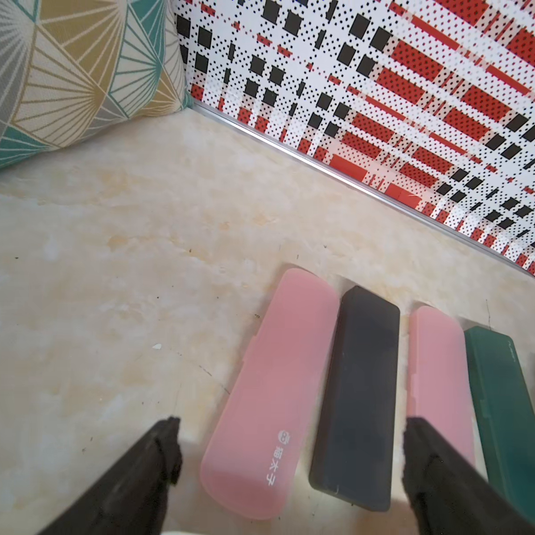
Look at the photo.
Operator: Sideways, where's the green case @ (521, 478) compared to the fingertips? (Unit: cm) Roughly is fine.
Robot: 24 centimeters right
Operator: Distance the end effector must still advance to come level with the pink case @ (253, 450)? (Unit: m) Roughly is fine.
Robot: 0.10 meters
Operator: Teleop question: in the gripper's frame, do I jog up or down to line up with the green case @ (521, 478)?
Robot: down
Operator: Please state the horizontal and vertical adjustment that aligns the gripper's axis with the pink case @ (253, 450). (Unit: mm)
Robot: 30 millimeters left; 158 millimeters down
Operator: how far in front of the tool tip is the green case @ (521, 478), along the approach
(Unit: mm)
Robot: 125 millimeters
